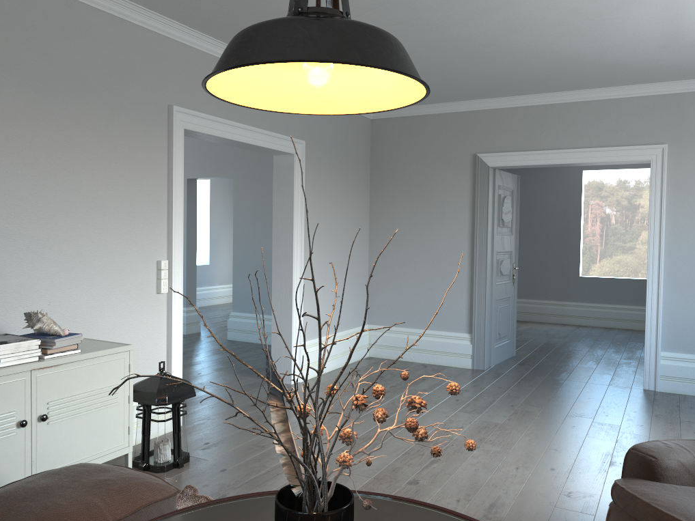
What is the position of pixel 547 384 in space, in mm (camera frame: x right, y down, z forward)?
(1850, 1149, 5604)

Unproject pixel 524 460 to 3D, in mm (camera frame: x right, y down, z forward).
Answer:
(1074, 1214, 3682)

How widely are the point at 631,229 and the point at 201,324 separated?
7973 millimetres

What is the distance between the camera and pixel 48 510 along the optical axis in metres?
1.98

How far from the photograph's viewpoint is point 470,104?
20.2ft

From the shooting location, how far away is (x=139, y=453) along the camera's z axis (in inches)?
137

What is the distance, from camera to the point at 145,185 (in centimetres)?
391

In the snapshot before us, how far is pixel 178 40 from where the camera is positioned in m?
4.09

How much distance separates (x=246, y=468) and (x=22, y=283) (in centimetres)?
159

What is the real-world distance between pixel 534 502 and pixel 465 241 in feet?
11.4

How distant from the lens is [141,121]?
386cm

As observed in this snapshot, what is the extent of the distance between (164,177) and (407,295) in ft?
10.8

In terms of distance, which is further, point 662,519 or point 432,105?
point 432,105

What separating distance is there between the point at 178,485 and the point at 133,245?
1496mm

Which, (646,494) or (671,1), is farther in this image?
(671,1)

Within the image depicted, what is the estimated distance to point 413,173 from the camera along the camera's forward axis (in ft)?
21.4

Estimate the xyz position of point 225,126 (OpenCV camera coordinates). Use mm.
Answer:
(-916, -1003, 4535)

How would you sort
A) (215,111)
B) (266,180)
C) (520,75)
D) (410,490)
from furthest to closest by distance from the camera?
1. (266,180)
2. (520,75)
3. (215,111)
4. (410,490)

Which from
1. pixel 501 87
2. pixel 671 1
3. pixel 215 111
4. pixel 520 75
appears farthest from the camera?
pixel 501 87

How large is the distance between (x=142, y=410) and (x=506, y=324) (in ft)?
14.2

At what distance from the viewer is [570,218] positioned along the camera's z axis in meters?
9.58

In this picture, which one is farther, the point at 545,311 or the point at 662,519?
the point at 545,311

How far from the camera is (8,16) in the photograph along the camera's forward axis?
307 cm
